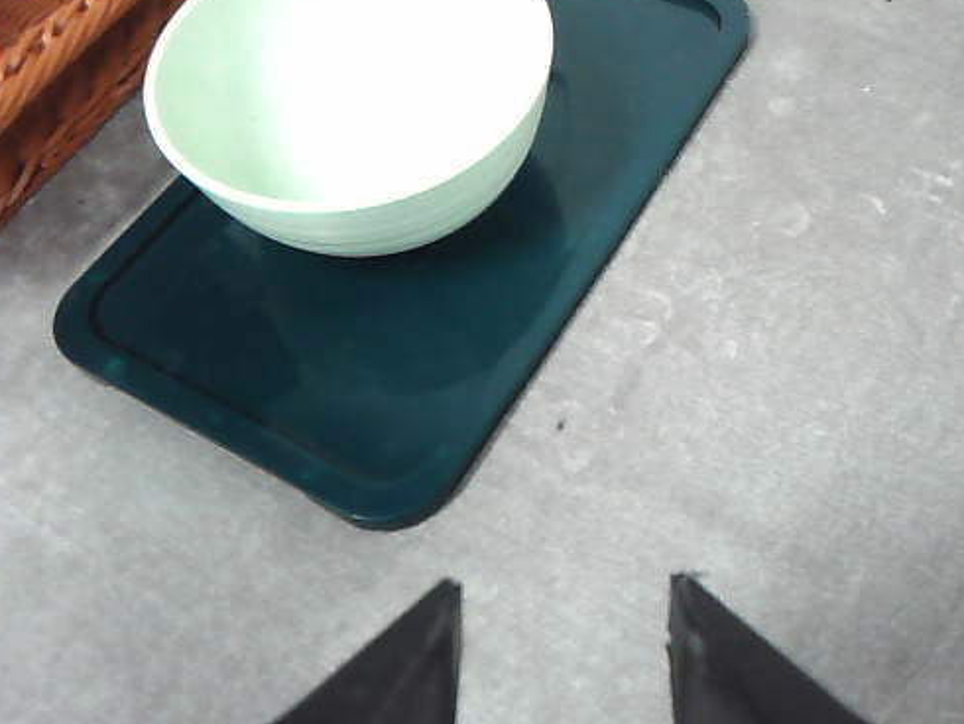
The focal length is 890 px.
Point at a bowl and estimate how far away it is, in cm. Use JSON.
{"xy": [345, 89], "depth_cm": 34.4}
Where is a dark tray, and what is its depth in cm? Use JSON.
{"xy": [362, 376], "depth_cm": 30.2}
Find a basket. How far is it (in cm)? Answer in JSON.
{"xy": [58, 71], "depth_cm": 30.2}
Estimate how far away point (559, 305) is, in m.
0.308
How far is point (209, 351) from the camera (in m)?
0.310
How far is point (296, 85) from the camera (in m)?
0.336
